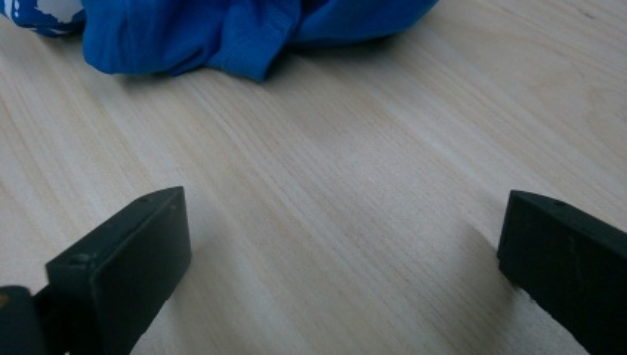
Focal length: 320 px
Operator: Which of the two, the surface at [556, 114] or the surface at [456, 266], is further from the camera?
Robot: The surface at [556, 114].
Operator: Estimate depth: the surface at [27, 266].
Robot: Approx. 0.095 metres.
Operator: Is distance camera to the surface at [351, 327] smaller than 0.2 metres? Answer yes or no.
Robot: Yes.
